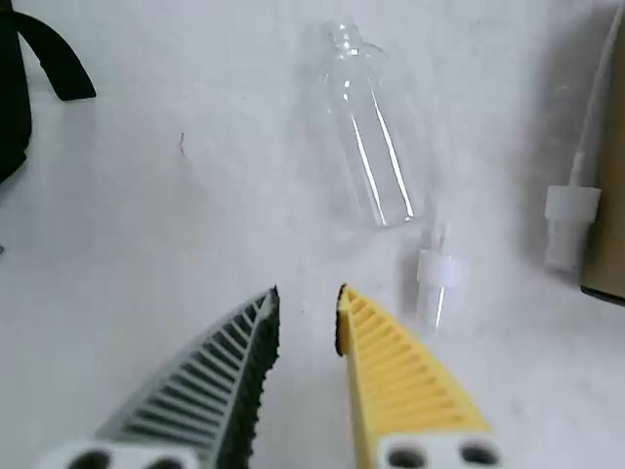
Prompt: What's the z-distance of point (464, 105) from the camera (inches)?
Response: 9.6in

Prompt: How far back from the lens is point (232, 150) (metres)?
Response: 0.268m

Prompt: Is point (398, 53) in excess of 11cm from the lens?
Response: yes

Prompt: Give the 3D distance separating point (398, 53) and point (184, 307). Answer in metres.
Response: 0.195m

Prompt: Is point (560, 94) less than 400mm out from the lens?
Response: yes

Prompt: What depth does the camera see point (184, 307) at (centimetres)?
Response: 26.9cm

